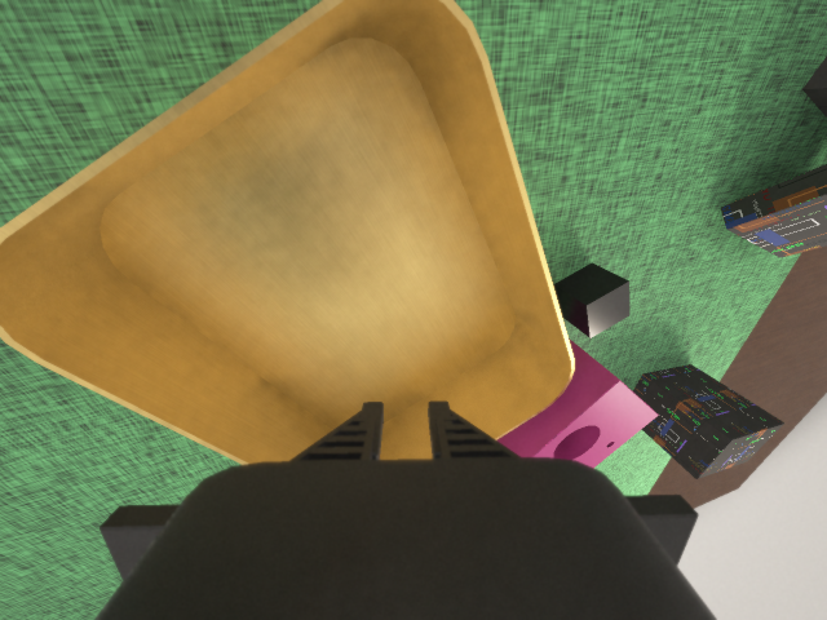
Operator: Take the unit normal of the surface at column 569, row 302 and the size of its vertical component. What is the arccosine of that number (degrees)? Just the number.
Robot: 90
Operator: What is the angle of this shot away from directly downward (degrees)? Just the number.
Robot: 35
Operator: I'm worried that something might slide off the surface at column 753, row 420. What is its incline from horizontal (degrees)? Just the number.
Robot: 90
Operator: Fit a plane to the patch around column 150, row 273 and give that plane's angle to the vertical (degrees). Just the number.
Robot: 90
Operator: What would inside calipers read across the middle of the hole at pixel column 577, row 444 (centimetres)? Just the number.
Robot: 3.8
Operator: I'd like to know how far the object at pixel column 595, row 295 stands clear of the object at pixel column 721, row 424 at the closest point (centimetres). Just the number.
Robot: 16.1
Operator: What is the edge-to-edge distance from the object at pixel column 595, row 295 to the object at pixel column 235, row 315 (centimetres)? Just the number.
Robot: 3.5
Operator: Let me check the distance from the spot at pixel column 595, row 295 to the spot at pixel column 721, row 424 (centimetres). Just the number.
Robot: 21.4
